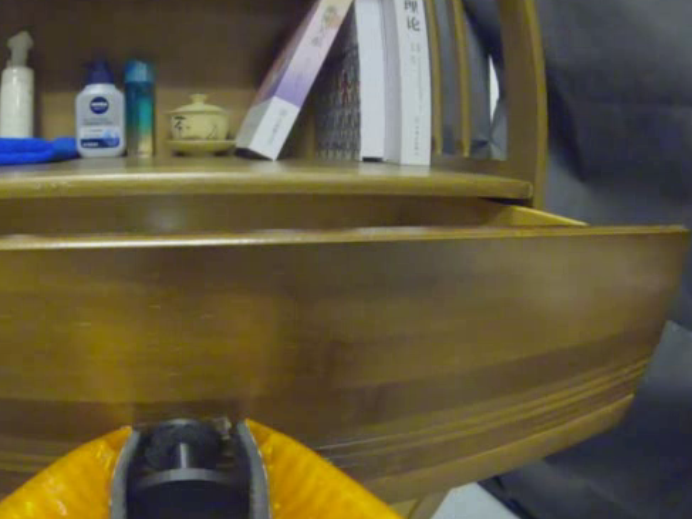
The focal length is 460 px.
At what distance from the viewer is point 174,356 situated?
0.137 metres

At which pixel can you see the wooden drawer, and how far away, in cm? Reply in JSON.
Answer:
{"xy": [166, 341], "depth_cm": 13.5}

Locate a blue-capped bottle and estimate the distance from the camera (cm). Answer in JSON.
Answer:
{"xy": [98, 113], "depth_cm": 45.8}

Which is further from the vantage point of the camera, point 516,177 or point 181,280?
point 516,177

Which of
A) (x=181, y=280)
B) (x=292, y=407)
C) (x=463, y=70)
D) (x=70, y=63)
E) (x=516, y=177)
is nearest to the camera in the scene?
(x=181, y=280)

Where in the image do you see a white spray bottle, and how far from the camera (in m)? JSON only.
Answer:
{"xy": [16, 93], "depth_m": 0.405}

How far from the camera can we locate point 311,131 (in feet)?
1.965

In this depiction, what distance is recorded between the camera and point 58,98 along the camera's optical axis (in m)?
0.469

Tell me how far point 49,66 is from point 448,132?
19.66 inches

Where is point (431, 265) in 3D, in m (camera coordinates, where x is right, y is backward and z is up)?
(0.031, -0.160, -0.002)

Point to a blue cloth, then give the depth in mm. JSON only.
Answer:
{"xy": [3, 151], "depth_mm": 351}

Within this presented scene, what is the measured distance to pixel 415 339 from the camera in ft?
0.545

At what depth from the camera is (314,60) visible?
410mm

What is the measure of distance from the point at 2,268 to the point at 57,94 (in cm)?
50.5

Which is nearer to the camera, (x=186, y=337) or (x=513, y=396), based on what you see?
(x=186, y=337)

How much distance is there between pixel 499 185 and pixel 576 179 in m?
0.607

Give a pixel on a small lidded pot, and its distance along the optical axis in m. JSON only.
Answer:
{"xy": [198, 124], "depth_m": 0.477}

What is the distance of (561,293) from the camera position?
0.624 ft

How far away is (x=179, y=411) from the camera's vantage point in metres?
0.140

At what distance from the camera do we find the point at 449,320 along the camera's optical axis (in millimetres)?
170

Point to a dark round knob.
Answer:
[182, 468]

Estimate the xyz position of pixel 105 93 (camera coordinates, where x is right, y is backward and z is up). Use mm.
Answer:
(-270, -452, 230)
